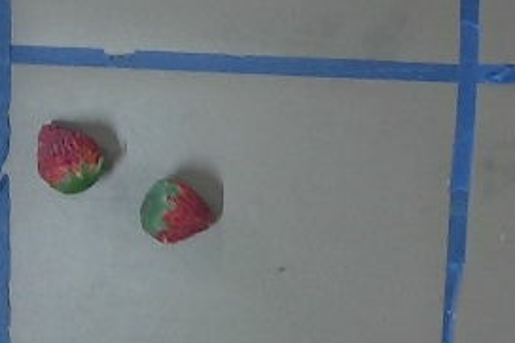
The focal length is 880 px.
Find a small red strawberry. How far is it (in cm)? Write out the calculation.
Position in the image: (67, 160)
Edge pixels: (38, 150), (101, 172)
Size in pixels = sqrt((101 - 38)^2 + (172 - 150)^2) = 67 px
Actual size: about 3.3 cm
Distance = focal length * actual size / size in pixels = 880 * 3.3 / 67 = 43.3 cm
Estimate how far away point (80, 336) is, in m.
0.480
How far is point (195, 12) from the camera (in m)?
0.459
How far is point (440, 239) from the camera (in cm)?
47.0
